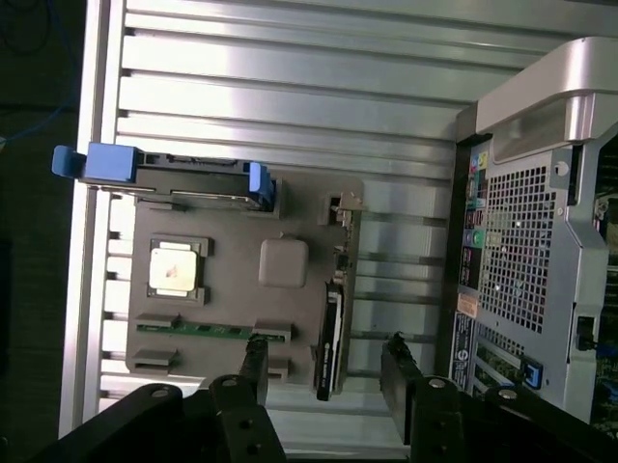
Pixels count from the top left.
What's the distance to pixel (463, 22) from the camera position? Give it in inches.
14.8 inches
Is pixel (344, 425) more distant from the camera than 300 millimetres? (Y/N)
Y
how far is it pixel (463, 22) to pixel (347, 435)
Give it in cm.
43.3 centimetres
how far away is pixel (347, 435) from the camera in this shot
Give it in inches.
15.2 inches
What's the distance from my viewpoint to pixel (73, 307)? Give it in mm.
372 millimetres
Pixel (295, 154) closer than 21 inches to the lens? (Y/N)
Y
